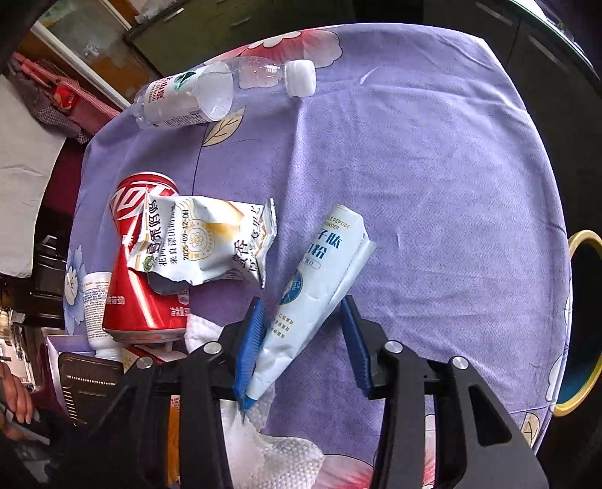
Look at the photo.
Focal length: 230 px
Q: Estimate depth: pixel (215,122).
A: The camera is 19.1 cm from pixel (215,122).
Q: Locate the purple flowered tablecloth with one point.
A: (432,169)
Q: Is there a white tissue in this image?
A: Yes.
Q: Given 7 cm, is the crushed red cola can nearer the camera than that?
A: No.
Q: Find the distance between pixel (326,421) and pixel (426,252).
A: ~11.9 cm
